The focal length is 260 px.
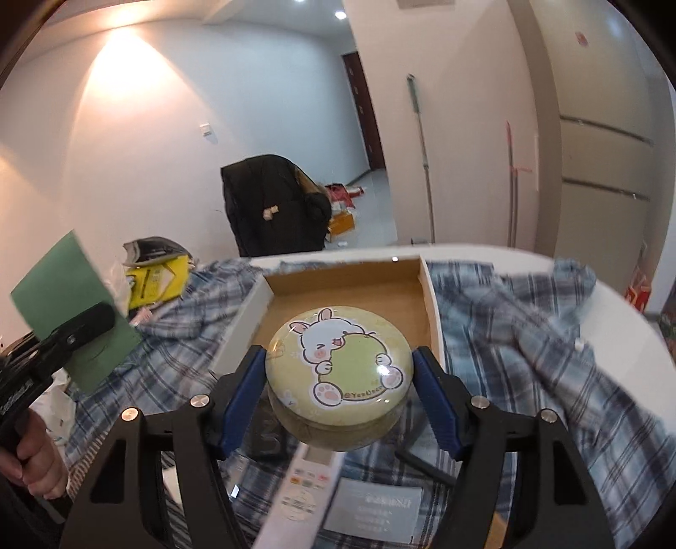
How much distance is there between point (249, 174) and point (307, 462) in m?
1.475

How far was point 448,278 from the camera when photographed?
337mm

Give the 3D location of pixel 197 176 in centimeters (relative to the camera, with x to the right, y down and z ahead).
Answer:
(-105.4, -79.9, 164.3)

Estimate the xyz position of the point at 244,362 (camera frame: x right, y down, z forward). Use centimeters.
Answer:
(-3.8, 3.3, 10.0)

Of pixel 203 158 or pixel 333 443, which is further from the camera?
pixel 203 158

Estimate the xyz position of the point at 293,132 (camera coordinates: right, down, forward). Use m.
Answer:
(-0.474, -1.636, 2.487)

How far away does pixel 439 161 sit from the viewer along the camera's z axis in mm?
1281

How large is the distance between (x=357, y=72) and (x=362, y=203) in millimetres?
2443

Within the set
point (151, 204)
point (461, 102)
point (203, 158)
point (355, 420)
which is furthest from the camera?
point (203, 158)

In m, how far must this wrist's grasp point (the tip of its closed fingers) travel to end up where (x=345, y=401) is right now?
0.037

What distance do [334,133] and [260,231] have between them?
2.454 metres

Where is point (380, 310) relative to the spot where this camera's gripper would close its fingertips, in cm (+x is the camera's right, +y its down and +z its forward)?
(5.5, 0.0, 19.5)

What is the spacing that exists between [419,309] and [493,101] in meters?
1.353

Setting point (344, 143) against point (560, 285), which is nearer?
point (560, 285)

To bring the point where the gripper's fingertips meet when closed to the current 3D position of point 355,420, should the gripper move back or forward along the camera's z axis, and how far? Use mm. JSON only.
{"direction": "back", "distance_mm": 40}

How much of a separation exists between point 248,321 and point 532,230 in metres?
1.587

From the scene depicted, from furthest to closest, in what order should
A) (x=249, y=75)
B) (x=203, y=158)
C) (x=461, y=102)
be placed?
(x=249, y=75)
(x=203, y=158)
(x=461, y=102)

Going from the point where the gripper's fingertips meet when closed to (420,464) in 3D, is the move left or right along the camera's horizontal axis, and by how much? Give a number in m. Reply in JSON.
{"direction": "right", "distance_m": 0.062}

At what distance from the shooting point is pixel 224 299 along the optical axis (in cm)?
43.0

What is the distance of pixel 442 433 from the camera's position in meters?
0.072

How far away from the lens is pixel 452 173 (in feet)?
4.216

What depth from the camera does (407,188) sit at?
1473mm

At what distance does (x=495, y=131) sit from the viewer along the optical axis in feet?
3.338

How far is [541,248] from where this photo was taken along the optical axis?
1068mm

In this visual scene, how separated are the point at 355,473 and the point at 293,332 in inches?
5.90

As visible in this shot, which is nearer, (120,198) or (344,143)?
(120,198)

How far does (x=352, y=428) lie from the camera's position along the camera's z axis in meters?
0.090
